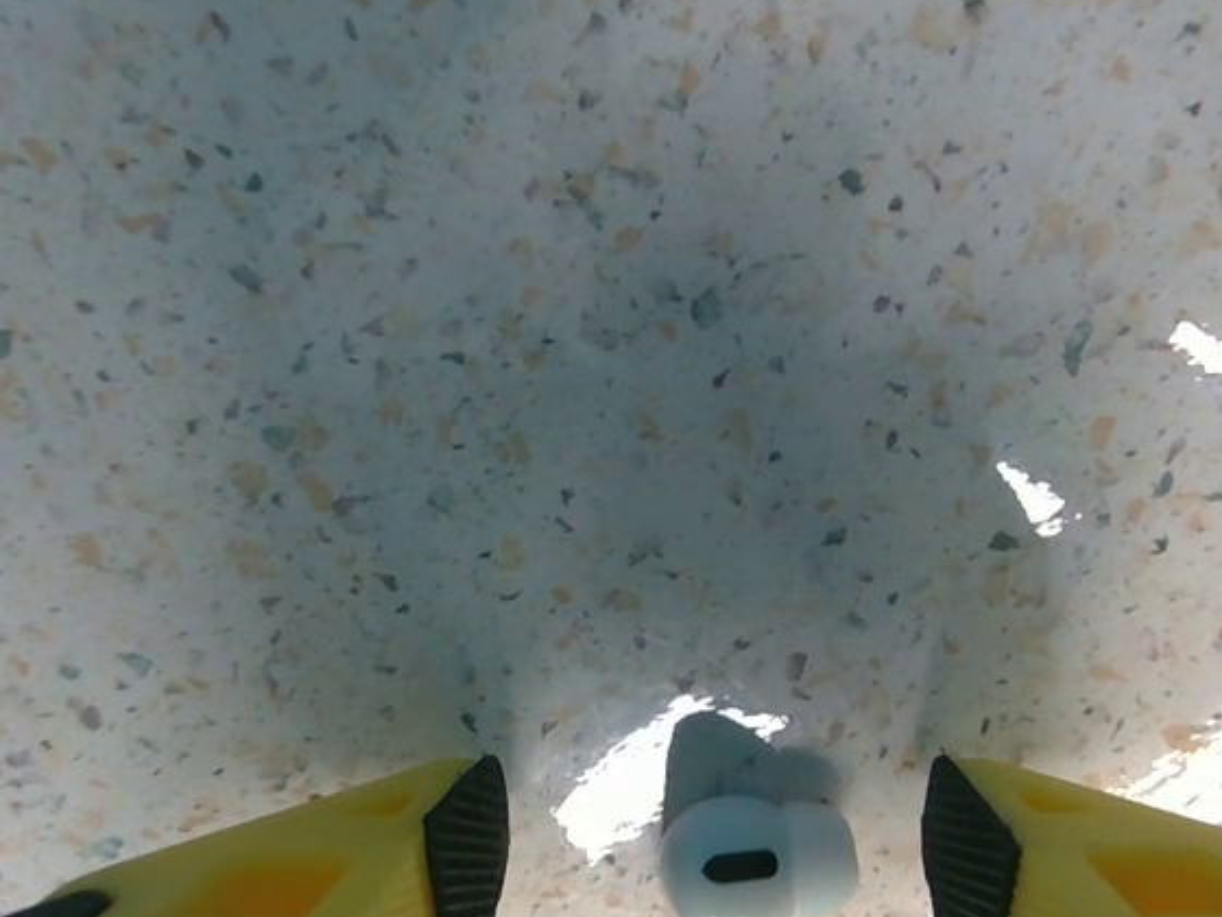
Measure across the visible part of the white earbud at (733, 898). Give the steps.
True size ≈ 2.0 cm
Opposite edges: (668, 898), (847, 898)
Apparent size = 847 - 668 = 179 px
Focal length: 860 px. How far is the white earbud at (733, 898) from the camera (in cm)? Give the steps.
Distance = focal length · true size / apparent size = 860 · 2.0 / 179 = 9.6 cm
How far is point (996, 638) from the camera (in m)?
0.094
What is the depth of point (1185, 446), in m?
0.087
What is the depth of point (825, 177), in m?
0.079
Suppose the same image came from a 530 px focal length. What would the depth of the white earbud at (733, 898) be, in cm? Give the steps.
Distance = focal length · true size / apparent size = 530 · 2.0 / 179 = 5.9 cm
